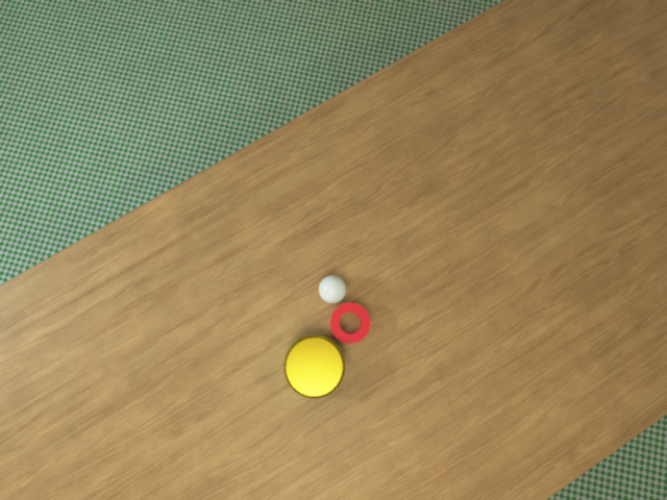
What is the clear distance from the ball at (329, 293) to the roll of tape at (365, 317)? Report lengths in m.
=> 0.006 m
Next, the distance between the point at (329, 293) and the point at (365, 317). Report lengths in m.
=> 0.063 m
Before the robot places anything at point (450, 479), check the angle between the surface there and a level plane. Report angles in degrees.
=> 0 deg
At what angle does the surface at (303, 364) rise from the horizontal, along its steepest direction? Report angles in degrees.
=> 0 deg
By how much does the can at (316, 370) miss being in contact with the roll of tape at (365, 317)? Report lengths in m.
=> 0.007 m
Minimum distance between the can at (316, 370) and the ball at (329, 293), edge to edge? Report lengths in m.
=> 0.048 m
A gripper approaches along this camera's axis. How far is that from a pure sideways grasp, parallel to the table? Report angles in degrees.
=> 80 deg
